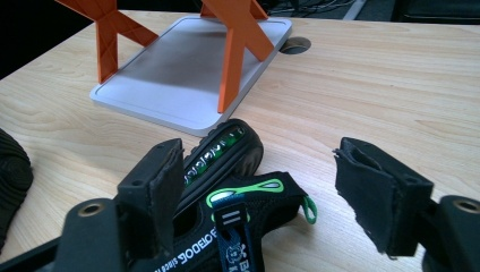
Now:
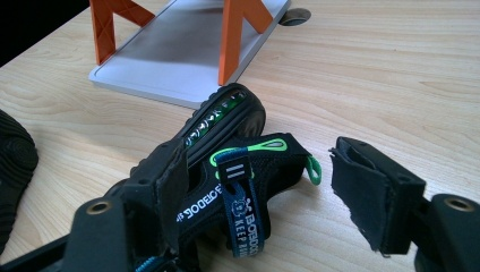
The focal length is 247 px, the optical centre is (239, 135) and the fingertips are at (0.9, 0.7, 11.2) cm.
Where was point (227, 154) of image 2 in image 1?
[224, 201]
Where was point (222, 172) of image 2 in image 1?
[218, 218]
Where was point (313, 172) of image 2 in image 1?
[308, 212]
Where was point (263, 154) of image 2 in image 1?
[259, 195]
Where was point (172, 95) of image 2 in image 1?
[171, 120]
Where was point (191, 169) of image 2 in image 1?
[188, 209]
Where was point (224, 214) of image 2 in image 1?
[218, 260]
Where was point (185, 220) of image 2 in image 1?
[179, 265]
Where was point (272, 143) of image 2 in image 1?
[268, 184]
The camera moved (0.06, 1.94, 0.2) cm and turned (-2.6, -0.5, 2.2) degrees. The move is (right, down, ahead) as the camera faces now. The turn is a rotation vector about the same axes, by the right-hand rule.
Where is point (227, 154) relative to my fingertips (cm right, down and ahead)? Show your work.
In image 1: (224, 201)
Lens distortion: small
Corrected for the turn = (224, 201) rotated by (2.6, 0.5, -2.2) degrees = (229, 190)
Parallax in y = 190 - 154 = 36 px
Pixels from centre = 190 - 135 = 55 px
Depth = (focal length × move down - pixels from centre × move ahead) / parallax = (247 × 1.94 - 55 × 0.2) / 36 = (479.18 - 11) / 36 = 468.18 / 36 = 13.0 cm
Right of the camera = (x - centre x) × depth / focal length = (227 - 239) × 13.0 / 247 = -0.6 cm
Down from the camera = (y - centre y) × depth / focal length = (154 - 135) × 13.0 / 247 = 1.0 cm
From the fingertips = (right, down, depth) - fingertips = (-0.6, 1.0, 13.0) - (0.9, 0.7, 11.2) = (-1.5, 0.3, 1.8) cm
Is that point where the fingertips would close? no
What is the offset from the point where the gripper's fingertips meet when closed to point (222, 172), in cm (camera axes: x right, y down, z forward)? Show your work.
In image 1: (218, 218)
Lens distortion: small
Corrected for the turn = (218, 218) rotated by (2.6, 0.5, -2.2) degrees = (223, 206)
Parallax in y = 206 - 172 = 34 px
Pixels from centre = 206 - 135 = 71 px
Depth = (focal length × move down - pixels from centre × move ahead) / parallax = (247 × 1.94 - 71 × 0.2) / 34 = (479.18 - 14.2) / 34 = 464.98 / 34 = 13.7 cm
Right of the camera = (x - centre x) × depth / focal length = (222 - 239) × 13.7 / 247 = -0.9 cm
Down from the camera = (y - centre y) × depth / focal length = (172 - 135) × 13.7 / 247 = 2.1 cm
From the fingertips = (right, down, depth) - fingertips = (-0.9, 2.1, 13.7) - (0.9, 0.7, 11.2) = (-1.8, 1.4, 2.5) cm
Is that point where the fingertips would close? no
